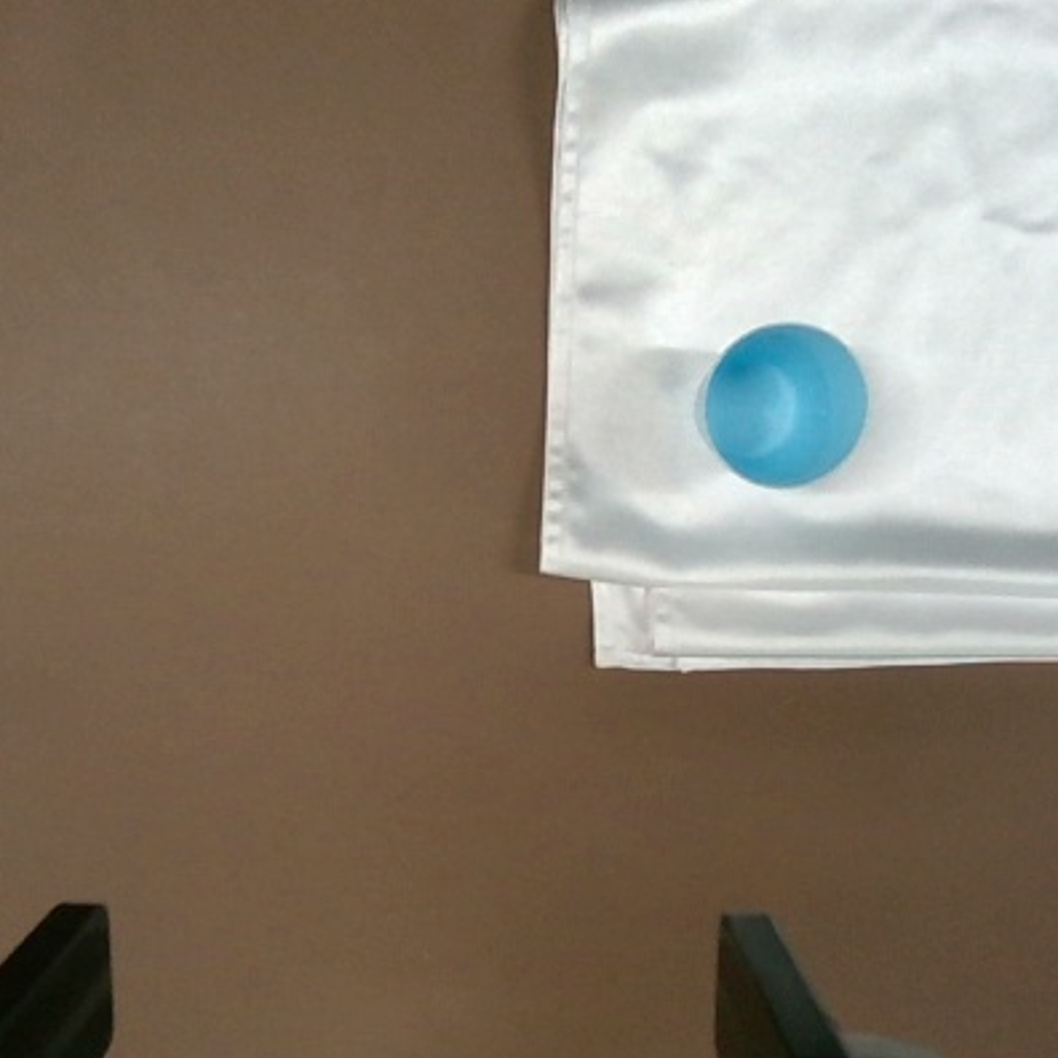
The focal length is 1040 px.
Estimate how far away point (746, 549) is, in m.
0.558
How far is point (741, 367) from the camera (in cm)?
47.1
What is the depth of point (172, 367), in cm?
56.7
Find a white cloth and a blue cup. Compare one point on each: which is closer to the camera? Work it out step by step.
White cloth: pixel (1035, 177), depth ≈ 53.5 cm
Blue cup: pixel (784, 396), depth ≈ 46.3 cm
Comparison: 46.3 < 53.5
Closer: blue cup
